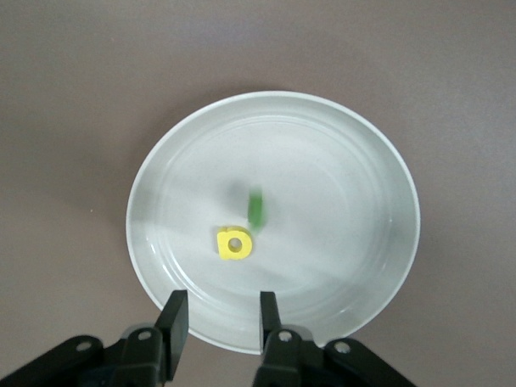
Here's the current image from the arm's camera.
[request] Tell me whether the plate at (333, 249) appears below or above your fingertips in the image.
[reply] Above
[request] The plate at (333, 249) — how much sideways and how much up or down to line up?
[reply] 7.8 cm to the right, 0.6 cm up
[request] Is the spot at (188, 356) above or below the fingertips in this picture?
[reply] Below
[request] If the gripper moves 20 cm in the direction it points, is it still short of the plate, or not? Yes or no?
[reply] No
